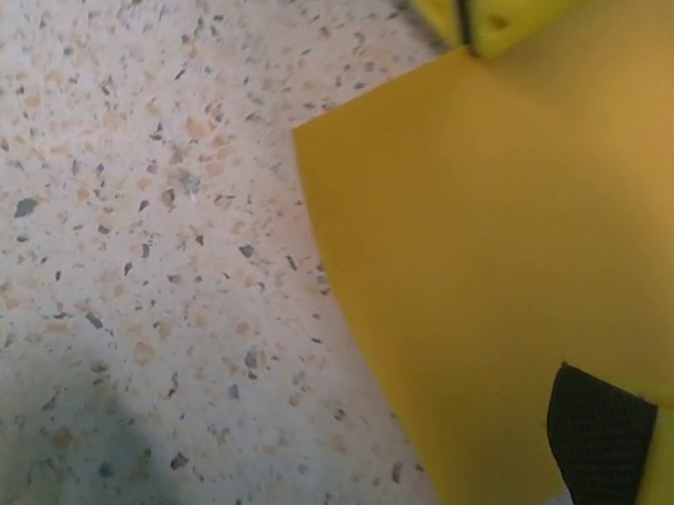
> How far must the arm move sideways so the gripper is aligned with the orange paper sheet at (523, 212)? I need it in mm. Count left as positive.
-60
> Please estimate how far the orange paper sheet lies ahead of the gripper tips along its pointing axis. I need it in mm.
53
